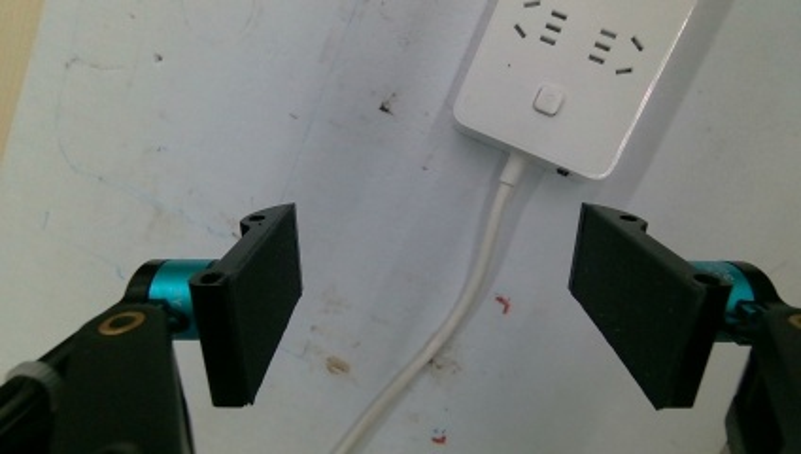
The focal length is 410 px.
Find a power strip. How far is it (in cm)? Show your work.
Position in the image: (567, 86)
Endpoints: (488, 24), (649, 94)
Size in pixels = sqrt((649 - 488)**2 + (94 - 24)**2) = 176 px
True size ~ 8.5 cm
Distance = focal length * true size / size in pixels = 410 * 8.5 / 176 = 19.8 cm
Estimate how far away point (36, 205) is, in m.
0.290
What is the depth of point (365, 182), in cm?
25.0
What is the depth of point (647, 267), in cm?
8.2
